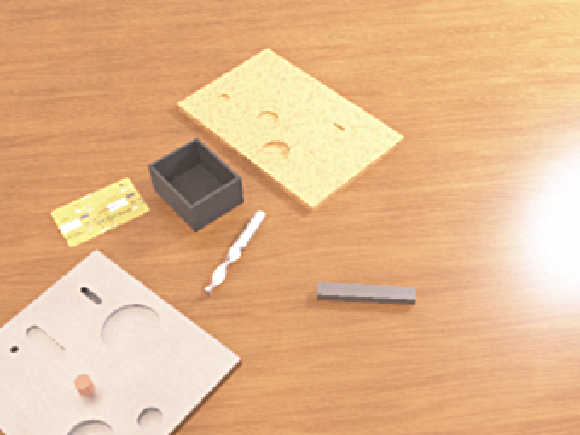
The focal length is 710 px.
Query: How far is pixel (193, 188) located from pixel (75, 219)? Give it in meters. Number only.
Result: 0.122
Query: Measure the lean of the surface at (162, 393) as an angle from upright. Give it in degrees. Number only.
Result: 90
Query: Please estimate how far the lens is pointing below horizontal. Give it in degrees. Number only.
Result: 51
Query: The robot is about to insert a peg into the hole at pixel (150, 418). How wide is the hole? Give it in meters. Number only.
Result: 0.020
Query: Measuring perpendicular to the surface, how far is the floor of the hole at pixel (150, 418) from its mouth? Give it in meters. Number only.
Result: 0.008
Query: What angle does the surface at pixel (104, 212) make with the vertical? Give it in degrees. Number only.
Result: 90
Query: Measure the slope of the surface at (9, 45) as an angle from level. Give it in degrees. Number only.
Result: 0
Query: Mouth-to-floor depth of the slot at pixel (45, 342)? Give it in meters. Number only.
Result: 0.005
